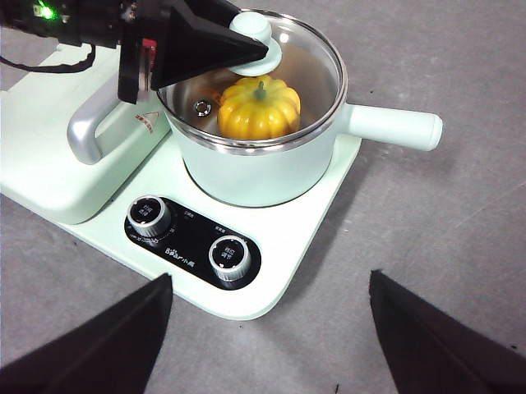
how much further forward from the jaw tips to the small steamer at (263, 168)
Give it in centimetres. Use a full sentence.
Depth-wise, along the approach, the small steamer at (263, 168) lies in front of the fingers by 17.6 cm.
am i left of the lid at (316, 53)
Yes.
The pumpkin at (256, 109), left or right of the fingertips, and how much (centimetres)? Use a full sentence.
In the left-right direction, the pumpkin at (256, 109) is displaced from the claw by 1.2 cm to the left.
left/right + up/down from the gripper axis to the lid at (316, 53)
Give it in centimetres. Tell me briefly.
Go 4.1 cm to the right and 7.1 cm up.
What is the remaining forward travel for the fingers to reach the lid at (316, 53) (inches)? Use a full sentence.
The axial distance from the jaws to the lid at (316, 53) is 9.5 in.
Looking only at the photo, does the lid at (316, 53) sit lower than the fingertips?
No.
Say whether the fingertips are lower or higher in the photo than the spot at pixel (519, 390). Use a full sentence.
In the photo, the fingertips appear higher than the spot at pixel (519, 390).
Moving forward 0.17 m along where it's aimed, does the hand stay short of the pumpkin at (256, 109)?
Yes.
